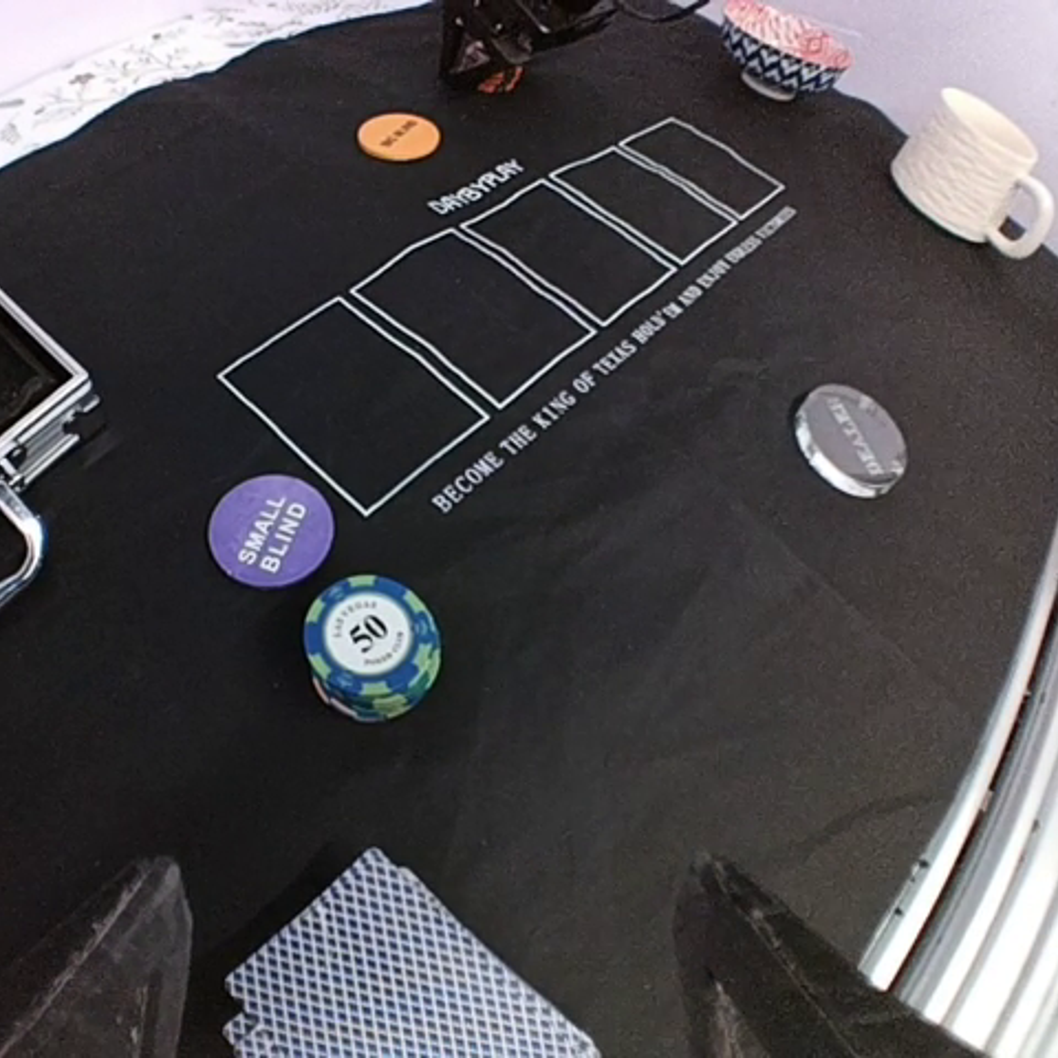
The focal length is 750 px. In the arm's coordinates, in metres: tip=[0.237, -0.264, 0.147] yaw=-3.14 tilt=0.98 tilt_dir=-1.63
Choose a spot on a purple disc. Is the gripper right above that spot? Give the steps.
Purple disc: at (270, 530)
Spot straight below the gripper: (393, 911)
Gap right in the picture ≈ -0.047 m
Gap up in the picture ≈ 0.133 m
Picture right, in the arm's axes = (cos(yaw), sin(yaw)) = (cos(-3.14), sin(-3.14)) = (-1.000, -0.002)
Picture up, in the arm's axes = (-sin(yaw), cos(yaw)) = (0.002, -1.000)
Move = gap right × picture right + gap up × picture up = -0.047 × (-1.000, -0.002) + 0.133 × (0.002, -1.000) = (0.047, -0.133) m
New position = tip + move = (0.237, -0.264) + (0.047, -0.133) = (0.284, -0.397) m
Distance to move = √(0.047² + (-0.133)²) = 0.141 m
Lined up (within 0.02 m)? 0.141 ≥ 0.02, so no
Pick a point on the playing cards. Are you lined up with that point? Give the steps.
Playing cards: at (393, 988)
Spot straight below the gripper: (393, 911)
Gap right in the picture ≈ 0.001 m
Gap up in the picture ≈ -0.023 m
Picture right, in the arm's axes = (cos(yaw), sin(yaw)) = (cos(-3.14), sin(-3.14)) = (-1.000, -0.002)
Picture up, in the arm's axes = (-sin(yaw), cos(yaw)) = (0.002, -1.000)
Move = gap right × picture right + gap up × picture up = 0.001 × (-1.000, -0.002) + (-0.023) × (0.002, -1.000) = (-0.001, 0.023) m
New position = tip + move = (0.237, -0.264) + (-0.001, 0.023) = (0.236, -0.241) m
Distance to move = √((-0.001)² + 0.023²) = 0.023 m
Lined up (within 0.02 m)? 0.023 ≥ 0.02, so no
